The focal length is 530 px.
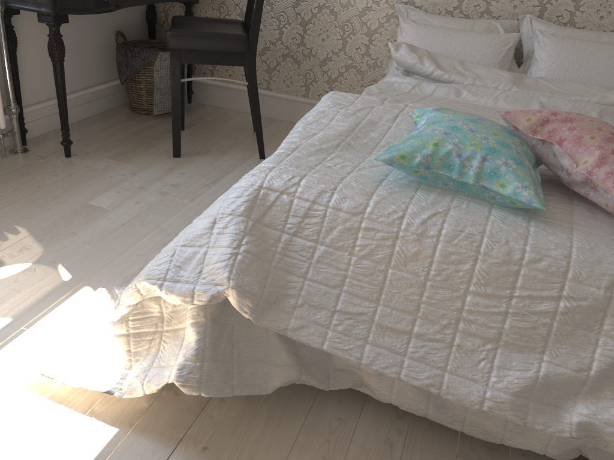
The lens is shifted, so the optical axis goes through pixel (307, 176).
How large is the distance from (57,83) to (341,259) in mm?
1676

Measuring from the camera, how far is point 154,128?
2.81 meters

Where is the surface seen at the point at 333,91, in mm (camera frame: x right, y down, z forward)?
(88, -281, 1751)

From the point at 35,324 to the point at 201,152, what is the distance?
4.22 ft

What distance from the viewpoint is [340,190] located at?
117cm

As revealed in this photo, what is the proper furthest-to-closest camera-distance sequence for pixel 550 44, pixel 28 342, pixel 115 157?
1. pixel 115 157
2. pixel 550 44
3. pixel 28 342

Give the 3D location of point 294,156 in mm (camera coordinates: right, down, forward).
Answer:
(-32, -50, 1300)

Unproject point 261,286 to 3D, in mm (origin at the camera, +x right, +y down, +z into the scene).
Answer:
(-95, 227, 1097)

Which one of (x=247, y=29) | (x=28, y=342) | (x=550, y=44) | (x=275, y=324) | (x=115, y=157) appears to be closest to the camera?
(x=275, y=324)

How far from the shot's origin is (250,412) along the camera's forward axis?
47.8 inches

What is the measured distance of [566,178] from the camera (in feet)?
3.91

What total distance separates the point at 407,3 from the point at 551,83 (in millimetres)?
869

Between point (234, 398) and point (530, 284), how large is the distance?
0.72 meters

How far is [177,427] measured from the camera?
45.7 inches

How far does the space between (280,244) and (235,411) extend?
0.41m

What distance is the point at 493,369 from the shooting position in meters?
1.03

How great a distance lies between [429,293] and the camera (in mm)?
1075

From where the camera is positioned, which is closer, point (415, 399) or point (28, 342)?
point (415, 399)

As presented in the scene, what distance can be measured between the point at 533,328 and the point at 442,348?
177mm

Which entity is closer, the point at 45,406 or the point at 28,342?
the point at 45,406

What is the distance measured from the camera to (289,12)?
9.44ft

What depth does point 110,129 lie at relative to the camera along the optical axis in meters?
2.74

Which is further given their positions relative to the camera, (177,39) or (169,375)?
(177,39)
